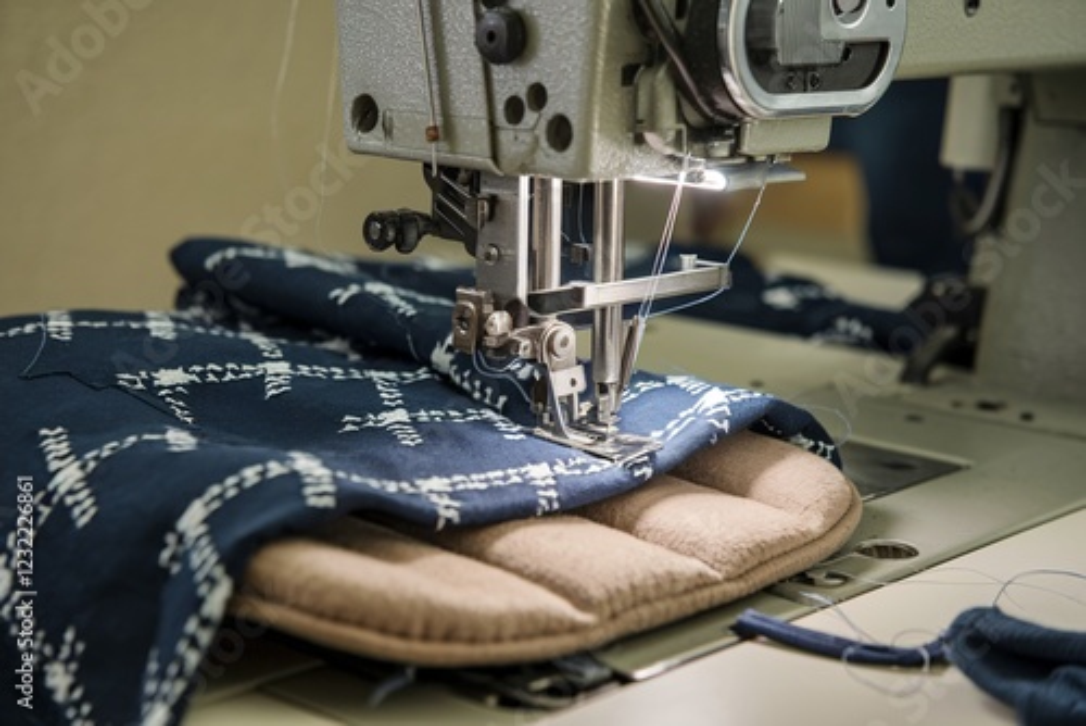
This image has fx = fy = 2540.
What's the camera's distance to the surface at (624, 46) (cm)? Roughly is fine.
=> 71 centimetres
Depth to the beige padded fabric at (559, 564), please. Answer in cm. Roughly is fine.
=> 69 centimetres
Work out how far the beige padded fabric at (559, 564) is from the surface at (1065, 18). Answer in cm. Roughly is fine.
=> 30 centimetres
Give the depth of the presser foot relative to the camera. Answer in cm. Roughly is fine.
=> 76 centimetres
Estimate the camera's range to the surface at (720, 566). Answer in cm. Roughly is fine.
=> 72 centimetres
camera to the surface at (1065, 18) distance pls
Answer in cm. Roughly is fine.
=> 87 centimetres
